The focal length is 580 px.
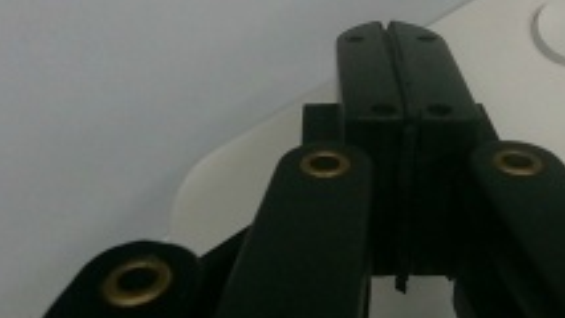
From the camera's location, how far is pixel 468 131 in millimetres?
79

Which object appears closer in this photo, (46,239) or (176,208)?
(176,208)

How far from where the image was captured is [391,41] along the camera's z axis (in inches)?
4.02

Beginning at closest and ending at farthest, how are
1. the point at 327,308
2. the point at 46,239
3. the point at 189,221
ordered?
1. the point at 327,308
2. the point at 189,221
3. the point at 46,239

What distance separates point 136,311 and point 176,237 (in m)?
0.046

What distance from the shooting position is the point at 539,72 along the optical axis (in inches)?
4.25

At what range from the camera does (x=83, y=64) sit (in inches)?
6.04

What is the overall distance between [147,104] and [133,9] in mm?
29

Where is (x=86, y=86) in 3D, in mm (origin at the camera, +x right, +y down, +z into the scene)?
(-49, -19, 151)

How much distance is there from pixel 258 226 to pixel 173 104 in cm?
8.7

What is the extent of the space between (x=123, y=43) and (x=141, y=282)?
10.2cm

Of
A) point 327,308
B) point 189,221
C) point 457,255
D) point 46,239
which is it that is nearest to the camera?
point 327,308

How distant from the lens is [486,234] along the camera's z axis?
0.231ft

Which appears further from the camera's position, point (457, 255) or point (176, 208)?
point (176, 208)

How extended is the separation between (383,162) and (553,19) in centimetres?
5.6

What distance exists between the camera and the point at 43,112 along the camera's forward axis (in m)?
0.150

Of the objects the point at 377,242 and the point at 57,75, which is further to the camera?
the point at 57,75

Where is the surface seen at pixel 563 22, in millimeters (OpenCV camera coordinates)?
(57, -27, 109)

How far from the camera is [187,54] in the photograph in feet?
0.496

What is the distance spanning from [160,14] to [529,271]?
0.123 m

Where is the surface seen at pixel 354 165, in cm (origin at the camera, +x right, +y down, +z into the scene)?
(1.0, 0.1, 7.6)

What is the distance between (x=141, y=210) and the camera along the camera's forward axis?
0.140m

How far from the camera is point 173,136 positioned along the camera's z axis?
5.70 inches
